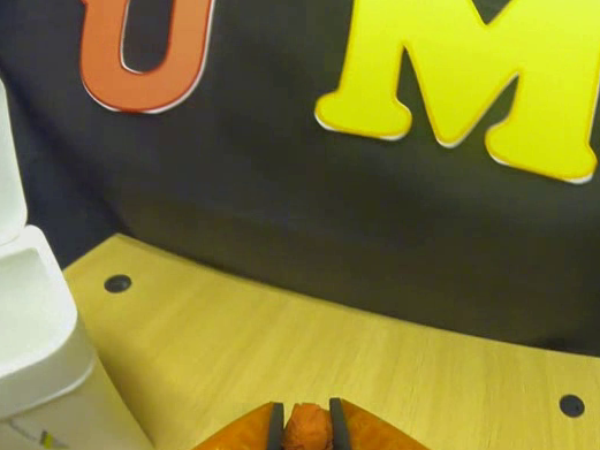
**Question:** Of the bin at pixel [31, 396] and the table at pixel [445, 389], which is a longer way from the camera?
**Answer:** the table

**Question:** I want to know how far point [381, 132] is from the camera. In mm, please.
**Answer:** 434 mm

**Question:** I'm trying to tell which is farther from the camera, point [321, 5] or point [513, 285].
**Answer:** point [513, 285]

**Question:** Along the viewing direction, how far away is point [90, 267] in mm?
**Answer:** 704 mm

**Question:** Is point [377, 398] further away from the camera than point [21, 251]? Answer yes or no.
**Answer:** yes

